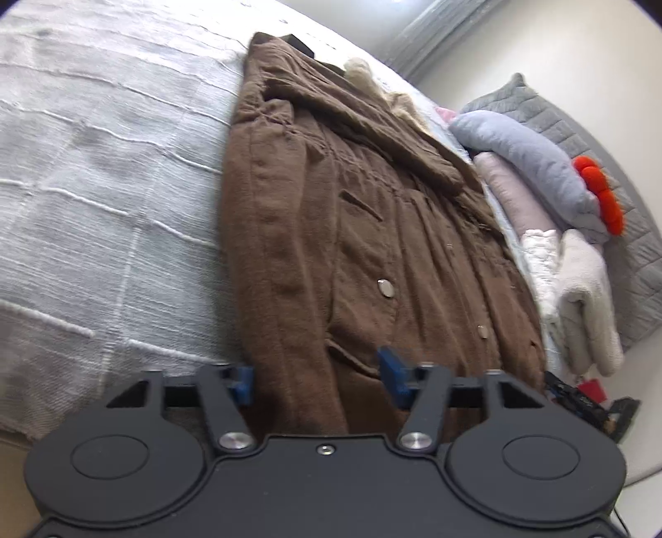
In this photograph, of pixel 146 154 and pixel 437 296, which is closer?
pixel 146 154

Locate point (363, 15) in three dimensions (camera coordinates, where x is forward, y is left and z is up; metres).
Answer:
(1.772, -0.319, 2.107)

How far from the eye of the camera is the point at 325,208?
0.222m

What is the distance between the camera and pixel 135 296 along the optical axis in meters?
0.124

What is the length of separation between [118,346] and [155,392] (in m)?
0.050

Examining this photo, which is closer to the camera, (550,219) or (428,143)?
(428,143)

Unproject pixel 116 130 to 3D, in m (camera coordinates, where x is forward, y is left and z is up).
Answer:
(0.158, 0.143, 0.102)

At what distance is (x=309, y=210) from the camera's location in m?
0.210

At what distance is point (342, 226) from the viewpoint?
0.227 meters

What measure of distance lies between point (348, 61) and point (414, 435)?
64.6 centimetres

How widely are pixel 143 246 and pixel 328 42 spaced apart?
107.8 centimetres

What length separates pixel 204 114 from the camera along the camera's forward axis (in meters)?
0.223

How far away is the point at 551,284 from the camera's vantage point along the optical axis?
60.2 centimetres

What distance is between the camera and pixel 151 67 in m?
0.213

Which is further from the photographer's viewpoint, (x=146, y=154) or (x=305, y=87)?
(x=305, y=87)

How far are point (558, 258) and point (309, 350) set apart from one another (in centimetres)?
82.3

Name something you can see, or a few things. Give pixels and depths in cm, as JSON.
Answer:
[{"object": "large brown coat", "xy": [352, 232], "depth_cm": 22.9}, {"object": "grey checked bedspread", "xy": [104, 186], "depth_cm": 13.6}]

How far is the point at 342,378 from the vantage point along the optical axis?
16.2 cm
